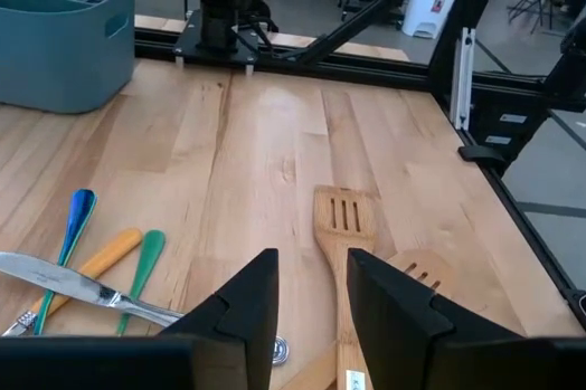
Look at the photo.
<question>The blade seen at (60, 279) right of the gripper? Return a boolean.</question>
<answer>false</answer>
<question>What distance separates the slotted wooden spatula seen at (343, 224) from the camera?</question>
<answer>The camera is 0.354 metres from the slotted wooden spatula seen at (343, 224).</answer>
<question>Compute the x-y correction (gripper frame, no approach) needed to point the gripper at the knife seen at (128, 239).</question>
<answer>The in-plane displacement from the gripper axis to the knife seen at (128, 239) amounts to 0.138 metres left and 0.074 metres down.</answer>
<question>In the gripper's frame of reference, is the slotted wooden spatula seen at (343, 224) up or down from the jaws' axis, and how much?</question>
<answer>In the gripper's own frame, the vertical correction needed to align with the slotted wooden spatula seen at (343, 224) is 0.083 metres down.</answer>
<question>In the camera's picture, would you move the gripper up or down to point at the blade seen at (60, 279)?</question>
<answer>Nudge it down.</answer>
